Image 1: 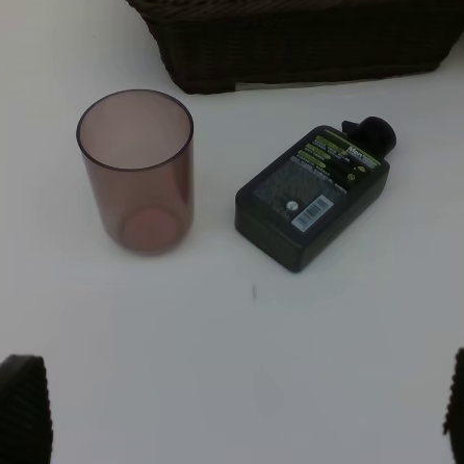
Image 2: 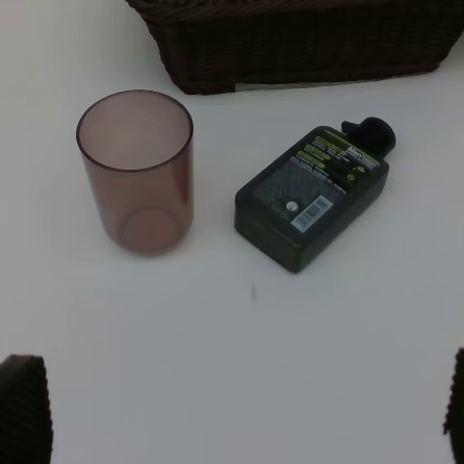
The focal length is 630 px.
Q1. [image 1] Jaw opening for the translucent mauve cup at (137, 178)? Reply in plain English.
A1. The width of the translucent mauve cup at (137, 178) is 0.065 meters.

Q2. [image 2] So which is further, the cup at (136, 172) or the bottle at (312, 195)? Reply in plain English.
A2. Comparing the bottle at (312, 195) and the cup at (136, 172), the more distant object is the bottle.

